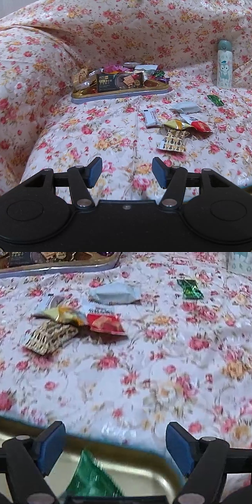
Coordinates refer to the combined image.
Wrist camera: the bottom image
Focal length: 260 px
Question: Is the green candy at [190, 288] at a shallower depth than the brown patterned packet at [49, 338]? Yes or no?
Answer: no

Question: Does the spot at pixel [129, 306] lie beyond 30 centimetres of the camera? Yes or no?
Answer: yes

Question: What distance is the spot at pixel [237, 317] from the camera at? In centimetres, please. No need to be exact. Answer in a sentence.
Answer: The spot at pixel [237, 317] lies at roughly 34 centimetres from the camera.

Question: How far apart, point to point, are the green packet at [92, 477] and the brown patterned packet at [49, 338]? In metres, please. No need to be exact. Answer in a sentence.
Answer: The distance from the green packet at [92, 477] to the brown patterned packet at [49, 338] is 0.18 metres.

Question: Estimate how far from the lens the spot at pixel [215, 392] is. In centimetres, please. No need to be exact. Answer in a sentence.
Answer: The spot at pixel [215, 392] has a depth from the camera of 26 centimetres.

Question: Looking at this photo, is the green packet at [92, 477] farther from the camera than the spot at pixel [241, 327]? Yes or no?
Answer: no

